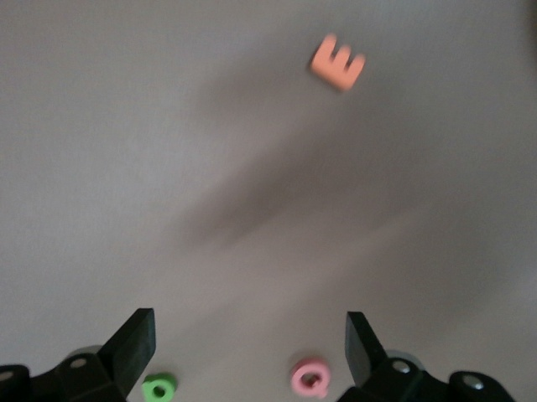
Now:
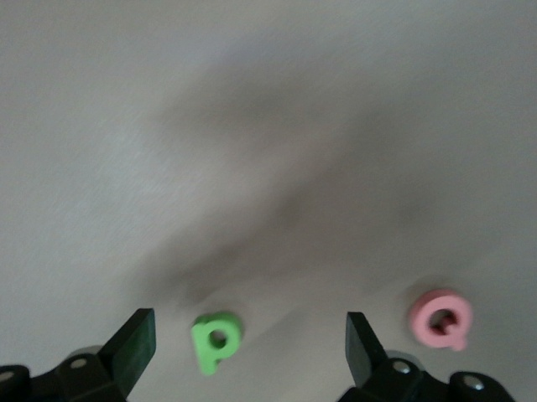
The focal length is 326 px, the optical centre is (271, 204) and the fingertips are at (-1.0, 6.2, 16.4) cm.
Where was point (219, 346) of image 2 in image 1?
[160, 395]
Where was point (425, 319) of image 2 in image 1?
[298, 378]
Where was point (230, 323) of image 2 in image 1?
[168, 381]
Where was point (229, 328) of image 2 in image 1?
[167, 384]
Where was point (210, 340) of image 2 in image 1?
[154, 392]
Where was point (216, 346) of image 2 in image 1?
[157, 395]
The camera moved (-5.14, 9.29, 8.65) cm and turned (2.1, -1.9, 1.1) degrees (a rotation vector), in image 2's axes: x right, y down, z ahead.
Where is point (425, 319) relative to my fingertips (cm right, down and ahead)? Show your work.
Same point in image 1: (298, 378)
Lens distortion: small
With the camera's turn undone = (298, 378) rotated by (-2.1, 1.9, -1.1) degrees = (313, 394)
Parallax in x = 313 - 425 = -112 px
Pixels from centre = 313 - 271 = 42 px
Depth = (focal length * move right - pixels from centre * move ahead) / parallax = (326 * (-5.14) - 42 * 8.65) / (-112) = (-1675.64 - 363.3) / (-112) = -2038.94 / (-112) = 18.2 cm
Right of the camera = (x - centre x) * depth / focal length = (425 - 271) * 18.2 / 326 = 8.6 cm
Down from the camera = (y - centre y) * depth / focal length = (319 - 204) * 18.2 / 326 = 6.4 cm
From the fingertips = (right, down, depth) - fingertips = (8.6, 6.4, 18.2) - (-1.0, 6.2, 16.4) = (9.6, 0.2, 1.8) cm
Between the fingers? no
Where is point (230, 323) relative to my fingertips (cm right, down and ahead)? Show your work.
Same point in image 1: (168, 381)
Lens distortion: small
With the camera's turn undone = (168, 381) rotated by (-2.1, 1.9, -1.1) degrees = (181, 397)
Parallax in y = 397 - 323 = 74 px
Pixels from centre = 397 - 204 = 193 px
Depth = (focal length * move down - pixels from centre * move ahead) / parallax = (326 * 9.29 - 193 * 8.65) / 74 = (3028.54 - 1669.45) / 74 = 1359.09 / 74 = 18.4 cm
Right of the camera = (x - centre x) * depth / focal length = (230 - 271) * 18.4 / 326 = -2.3 cm
Down from the camera = (y - centre y) * depth / focal length = (323 - 204) * 18.4 / 326 = 6.7 cm
From the fingertips = (right, down, depth) - fingertips = (-2.3, 6.7, 18.4) - (-1.0, 6.2, 16.4) = (-1.3, 0.5, 2.0) cm
Between the fingers? no
